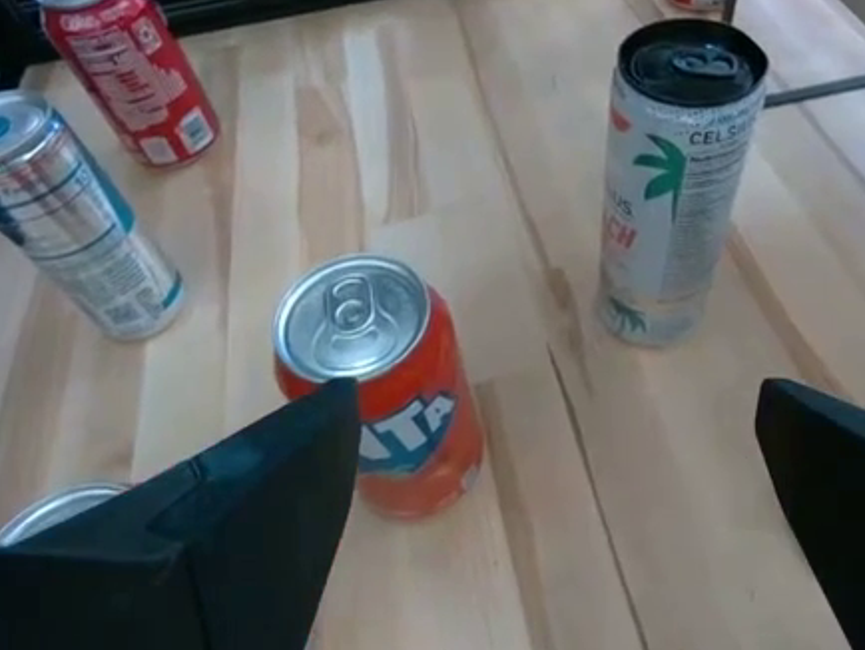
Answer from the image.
<question>One person says the orange can at 365,329 is left of the red can at 112,38 in the camera view; another says right. Which word did the correct person use: right or left?
A: left
B: right</question>
<answer>B</answer>
<question>In a mirror-image copy of this picture, where would the dark-topped can at 688,80 be relative to the red can at 112,38: left or right?
A: right
B: left</question>
<answer>B</answer>
<question>If this photo were printed as a transparency, would the pale can at 6,150 appear on the left or right when viewed face-down?
A: right
B: left</question>
<answer>A</answer>
<question>If you numbered the pale can at 6,150 and the orange can at 365,329 from left to right, which would get number 1: the orange can at 365,329 or the pale can at 6,150?
A: the orange can
B: the pale can</question>
<answer>B</answer>
